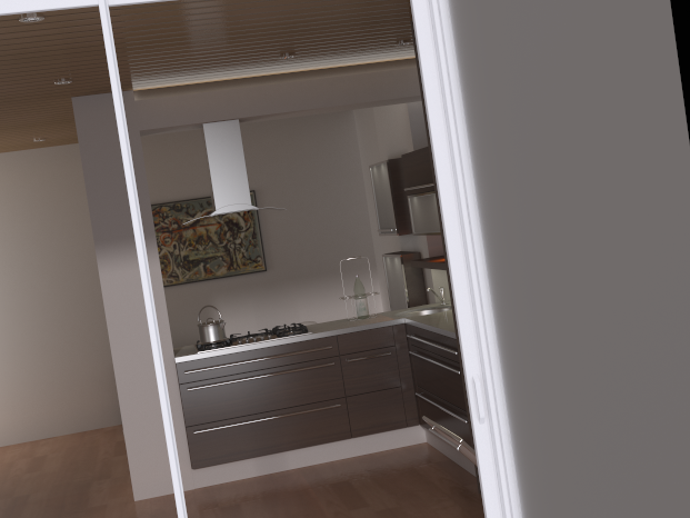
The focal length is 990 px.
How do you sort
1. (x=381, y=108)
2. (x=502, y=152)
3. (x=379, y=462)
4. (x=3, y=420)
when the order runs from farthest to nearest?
(x=3, y=420) > (x=381, y=108) > (x=379, y=462) > (x=502, y=152)

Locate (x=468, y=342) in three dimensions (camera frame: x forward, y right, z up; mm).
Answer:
(3474, 435, -295)

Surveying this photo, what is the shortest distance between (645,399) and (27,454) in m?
6.55

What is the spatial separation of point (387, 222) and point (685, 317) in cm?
448

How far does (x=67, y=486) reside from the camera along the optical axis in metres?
7.29

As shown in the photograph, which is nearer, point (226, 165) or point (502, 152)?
point (502, 152)

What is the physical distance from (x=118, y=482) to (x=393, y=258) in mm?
2702

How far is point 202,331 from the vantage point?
6.68 metres

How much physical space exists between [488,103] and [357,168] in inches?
254

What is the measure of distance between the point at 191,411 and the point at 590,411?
3631mm

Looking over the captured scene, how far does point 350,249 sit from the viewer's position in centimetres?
986

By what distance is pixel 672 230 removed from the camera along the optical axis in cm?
357

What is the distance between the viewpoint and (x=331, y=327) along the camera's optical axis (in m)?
6.96

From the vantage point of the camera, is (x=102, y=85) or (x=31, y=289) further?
(x=31, y=289)

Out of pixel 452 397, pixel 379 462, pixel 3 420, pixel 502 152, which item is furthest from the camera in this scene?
pixel 3 420

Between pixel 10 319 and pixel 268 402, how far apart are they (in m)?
3.65

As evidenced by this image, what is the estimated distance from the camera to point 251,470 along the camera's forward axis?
674cm

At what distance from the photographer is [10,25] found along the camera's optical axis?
421cm

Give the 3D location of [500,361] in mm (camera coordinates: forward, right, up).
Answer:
(3439, 543, -358)

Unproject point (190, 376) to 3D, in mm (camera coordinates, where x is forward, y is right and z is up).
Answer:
(6566, -1025, -778)

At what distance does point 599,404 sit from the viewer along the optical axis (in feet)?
11.5

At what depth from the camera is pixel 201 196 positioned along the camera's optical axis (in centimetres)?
955

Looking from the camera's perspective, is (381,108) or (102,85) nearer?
(102,85)
